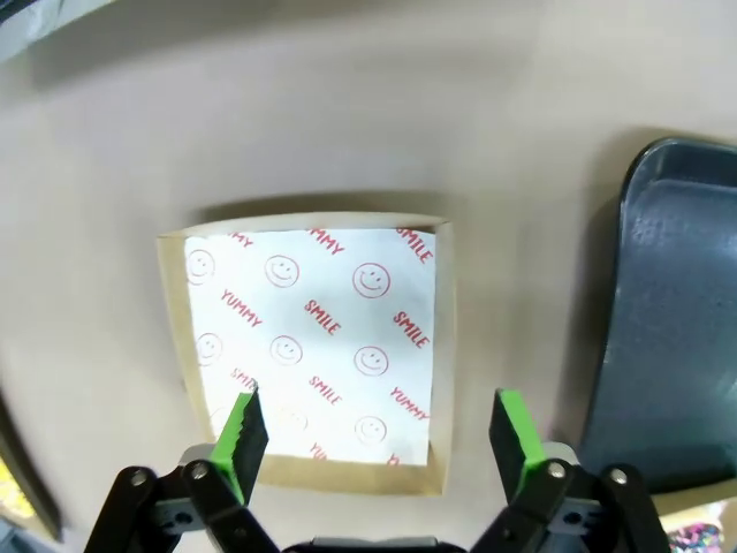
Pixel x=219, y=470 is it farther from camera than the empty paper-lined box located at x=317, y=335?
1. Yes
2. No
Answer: 2
